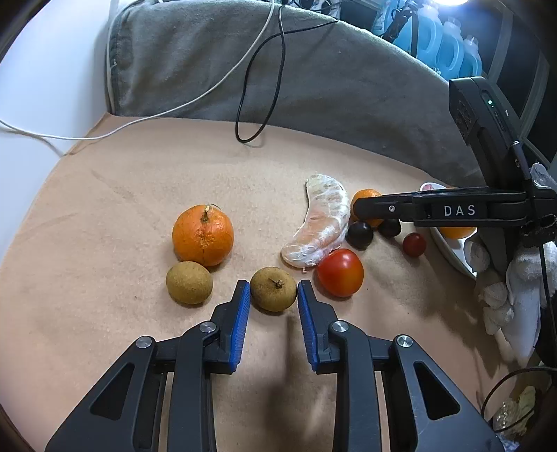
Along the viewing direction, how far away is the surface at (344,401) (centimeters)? 4.2cm.
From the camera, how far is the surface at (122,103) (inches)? 8.9in.
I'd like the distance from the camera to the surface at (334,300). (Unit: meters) 0.139m.
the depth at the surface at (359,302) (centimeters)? 14.2cm.
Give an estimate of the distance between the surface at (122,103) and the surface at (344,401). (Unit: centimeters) 39.9cm.
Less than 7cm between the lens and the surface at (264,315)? Nope.
